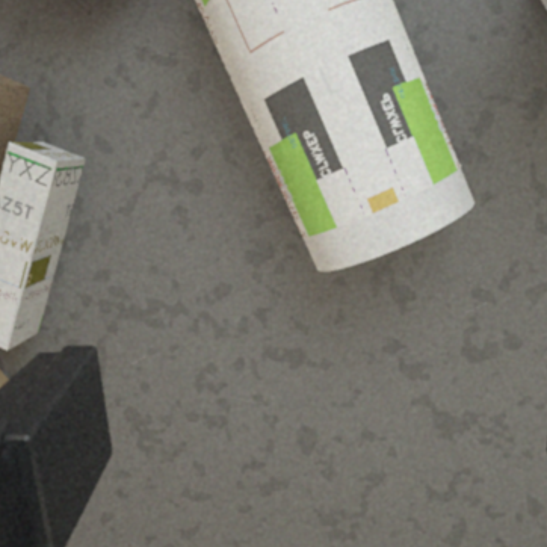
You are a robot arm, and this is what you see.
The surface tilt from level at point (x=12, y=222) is 0 deg.
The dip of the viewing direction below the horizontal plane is 75 deg.
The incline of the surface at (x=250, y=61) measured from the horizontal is 39 deg.
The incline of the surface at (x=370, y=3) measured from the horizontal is 48 deg.
